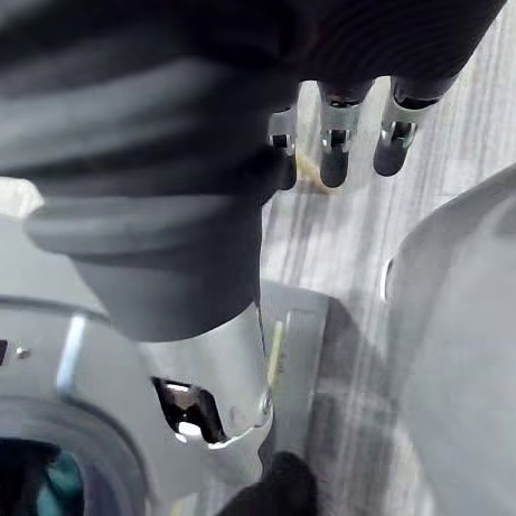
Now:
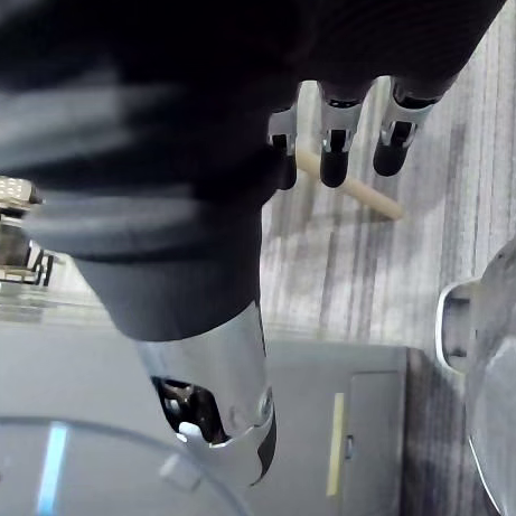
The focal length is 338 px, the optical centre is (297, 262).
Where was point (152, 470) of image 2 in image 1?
hidden
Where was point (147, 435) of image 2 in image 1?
hidden
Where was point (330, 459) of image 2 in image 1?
[267, 371]
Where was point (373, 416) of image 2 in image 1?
[299, 344]
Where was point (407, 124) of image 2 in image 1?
on the gripper
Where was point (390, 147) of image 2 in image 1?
on the gripper
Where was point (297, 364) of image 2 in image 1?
hidden
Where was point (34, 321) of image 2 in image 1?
hidden
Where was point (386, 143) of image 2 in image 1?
on the gripper
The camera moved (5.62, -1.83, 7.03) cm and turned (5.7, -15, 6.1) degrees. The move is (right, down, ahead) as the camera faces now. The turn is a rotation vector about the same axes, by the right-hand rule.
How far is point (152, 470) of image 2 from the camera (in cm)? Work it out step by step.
Match in image 1: hidden, so can't triangulate
Estimated depth ≈ 22.8 cm
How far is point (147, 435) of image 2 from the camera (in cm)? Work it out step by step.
Match in image 1: hidden, so can't triangulate
Estimated depth ≈ 22.7 cm
